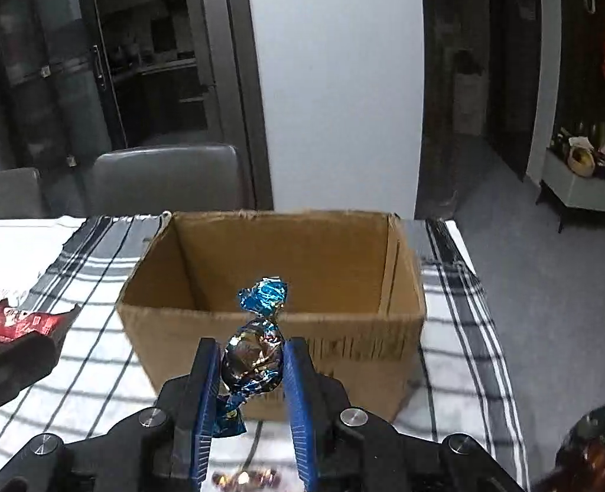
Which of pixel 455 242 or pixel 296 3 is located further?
pixel 296 3

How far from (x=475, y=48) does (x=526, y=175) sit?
1.34m

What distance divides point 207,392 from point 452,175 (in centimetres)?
265.0

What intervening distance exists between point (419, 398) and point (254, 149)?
1228mm

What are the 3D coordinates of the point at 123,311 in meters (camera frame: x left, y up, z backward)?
(0.136, -0.051, -0.252)

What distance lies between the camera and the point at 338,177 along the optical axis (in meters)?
1.44

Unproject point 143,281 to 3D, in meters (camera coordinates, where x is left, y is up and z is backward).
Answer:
(0.141, -0.032, -0.302)

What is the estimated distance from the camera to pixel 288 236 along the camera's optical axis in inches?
14.78

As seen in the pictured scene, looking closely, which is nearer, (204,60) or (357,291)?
(357,291)

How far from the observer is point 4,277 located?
1.754 ft

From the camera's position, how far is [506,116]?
259.7 cm

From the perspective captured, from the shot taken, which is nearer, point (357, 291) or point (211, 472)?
point (211, 472)

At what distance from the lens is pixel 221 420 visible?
0.11 metres

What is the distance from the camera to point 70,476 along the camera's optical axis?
2.12 inches

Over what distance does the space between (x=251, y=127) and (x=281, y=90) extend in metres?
0.19

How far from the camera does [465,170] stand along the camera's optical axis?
2542 mm

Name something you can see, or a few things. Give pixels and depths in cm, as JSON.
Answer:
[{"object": "blue foil-wrapped candy", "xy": [255, 352], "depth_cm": 11.8}]

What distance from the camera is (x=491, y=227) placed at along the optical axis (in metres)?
1.91
